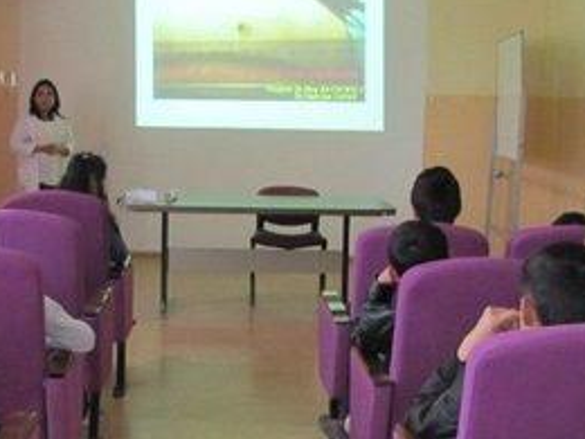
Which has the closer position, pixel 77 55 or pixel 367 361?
pixel 367 361

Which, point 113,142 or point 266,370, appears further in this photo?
point 113,142

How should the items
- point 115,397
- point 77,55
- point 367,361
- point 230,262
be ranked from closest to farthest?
point 367,361
point 115,397
point 230,262
point 77,55

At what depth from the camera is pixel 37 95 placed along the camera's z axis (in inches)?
346

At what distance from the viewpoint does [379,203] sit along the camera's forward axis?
24.8 ft

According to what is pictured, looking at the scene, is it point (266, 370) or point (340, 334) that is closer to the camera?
point (340, 334)

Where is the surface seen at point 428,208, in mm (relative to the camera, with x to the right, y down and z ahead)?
(503, -40, 4698)

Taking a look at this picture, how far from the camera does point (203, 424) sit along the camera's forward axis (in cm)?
488

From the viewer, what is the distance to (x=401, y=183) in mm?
10298

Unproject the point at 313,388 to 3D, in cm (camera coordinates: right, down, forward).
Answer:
(9, 76, 555)

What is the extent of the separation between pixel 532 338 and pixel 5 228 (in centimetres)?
237

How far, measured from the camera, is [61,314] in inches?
137

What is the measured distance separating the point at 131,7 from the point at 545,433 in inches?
315

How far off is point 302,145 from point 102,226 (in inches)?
200

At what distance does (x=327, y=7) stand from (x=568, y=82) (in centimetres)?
197

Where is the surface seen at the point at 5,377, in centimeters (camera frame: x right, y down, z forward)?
(-75, 41, 318)

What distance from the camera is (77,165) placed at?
6.18 m

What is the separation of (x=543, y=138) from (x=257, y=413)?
19.4 ft

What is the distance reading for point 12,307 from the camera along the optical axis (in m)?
3.07

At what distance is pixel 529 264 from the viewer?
2.56 metres

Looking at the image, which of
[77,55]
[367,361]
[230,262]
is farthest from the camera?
[77,55]

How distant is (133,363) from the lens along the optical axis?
5.95 metres

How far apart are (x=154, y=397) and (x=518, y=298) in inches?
98.5
